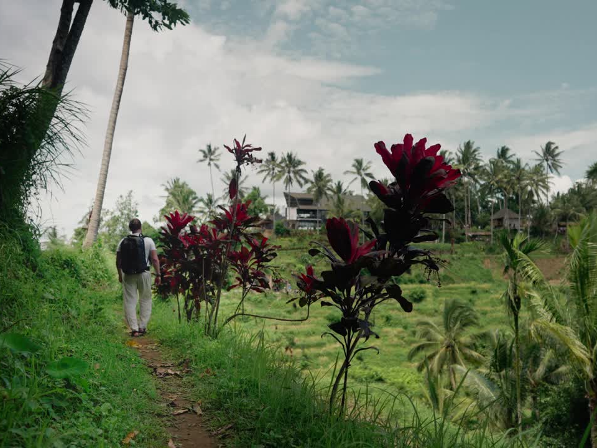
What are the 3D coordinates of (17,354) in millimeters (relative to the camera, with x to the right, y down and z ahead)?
(-1510, 705, 2595)

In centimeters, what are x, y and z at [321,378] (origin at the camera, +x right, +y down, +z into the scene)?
(17, 112, 333)

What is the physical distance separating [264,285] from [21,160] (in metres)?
2.80

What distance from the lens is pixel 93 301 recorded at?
5672mm

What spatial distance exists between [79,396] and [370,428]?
5.28 ft

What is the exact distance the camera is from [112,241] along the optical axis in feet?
60.4

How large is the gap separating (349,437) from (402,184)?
1390mm

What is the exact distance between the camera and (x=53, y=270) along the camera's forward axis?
17.2 ft

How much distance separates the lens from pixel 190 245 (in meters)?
6.35

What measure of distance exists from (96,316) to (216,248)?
155 cm

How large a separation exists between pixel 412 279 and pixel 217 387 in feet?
137

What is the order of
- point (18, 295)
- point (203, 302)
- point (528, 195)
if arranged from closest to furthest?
1. point (18, 295)
2. point (203, 302)
3. point (528, 195)

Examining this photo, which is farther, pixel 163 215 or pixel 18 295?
pixel 163 215

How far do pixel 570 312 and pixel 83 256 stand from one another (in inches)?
518

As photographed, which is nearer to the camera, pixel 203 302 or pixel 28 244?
pixel 28 244

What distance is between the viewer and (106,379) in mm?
3250

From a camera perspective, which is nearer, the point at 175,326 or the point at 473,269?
the point at 175,326

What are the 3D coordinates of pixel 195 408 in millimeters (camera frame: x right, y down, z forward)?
(-720, 1300, 3306)

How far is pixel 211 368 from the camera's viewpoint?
4072 mm

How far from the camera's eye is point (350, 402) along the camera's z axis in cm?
393

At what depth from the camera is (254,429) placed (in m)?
2.83

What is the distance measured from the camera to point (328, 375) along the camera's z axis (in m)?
20.3

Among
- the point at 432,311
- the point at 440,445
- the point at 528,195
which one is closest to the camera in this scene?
the point at 440,445
